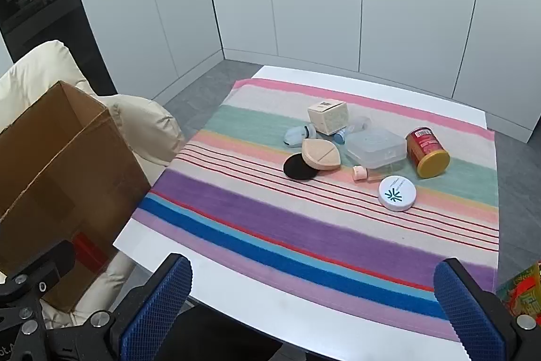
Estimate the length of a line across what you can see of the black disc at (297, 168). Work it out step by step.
True span ≈ 5.0 cm
Opposite edges: (287, 158), (309, 180)
Span in the image = √((309 − 287)² + (180 − 158)²) = 31 px
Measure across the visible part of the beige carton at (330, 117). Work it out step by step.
True span ≈ 6.8 cm
Opposite edges: (309, 121), (348, 114)
Span in the image = √((348 − 309)² + (121 − 114)²) = 40 px
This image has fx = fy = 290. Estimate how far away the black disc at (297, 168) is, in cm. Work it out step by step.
Depth = focal length × true span ÷ span in the image = 290 × 5.0 ÷ 31 = 46.8 cm
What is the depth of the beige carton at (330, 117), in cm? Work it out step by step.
Depth = focal length × true span ÷ span in the image = 290 × 6.8 ÷ 40 = 49.3 cm
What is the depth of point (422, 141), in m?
0.422
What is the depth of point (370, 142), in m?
0.435
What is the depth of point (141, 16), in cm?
105.6
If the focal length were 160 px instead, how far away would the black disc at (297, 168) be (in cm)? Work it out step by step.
Depth = focal length × true span ÷ span in the image = 160 × 5.0 ÷ 31 = 25.8 cm
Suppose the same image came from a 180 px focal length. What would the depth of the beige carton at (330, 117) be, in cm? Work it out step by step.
Depth = focal length × true span ÷ span in the image = 180 × 6.8 ÷ 40 = 30.6 cm
